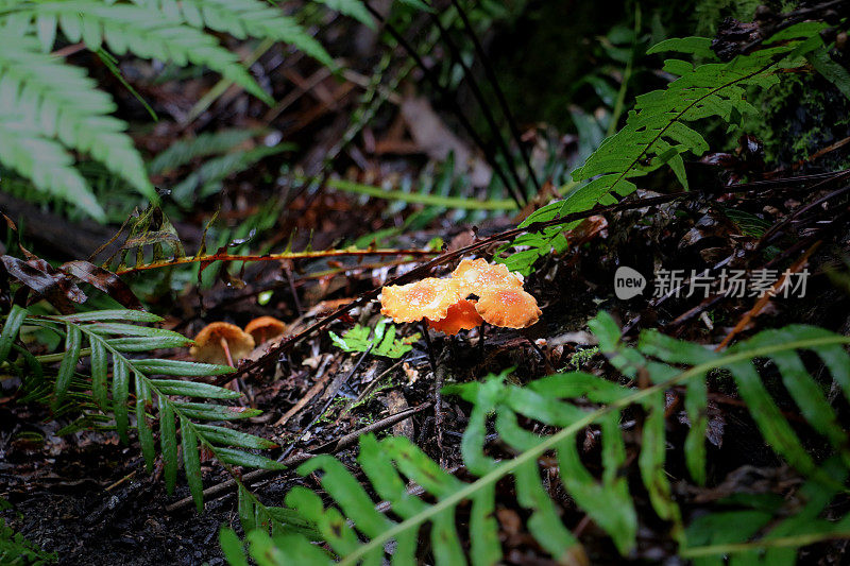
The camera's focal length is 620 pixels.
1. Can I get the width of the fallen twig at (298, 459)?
0.4 centimeters
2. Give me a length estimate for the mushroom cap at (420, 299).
3.1 centimeters
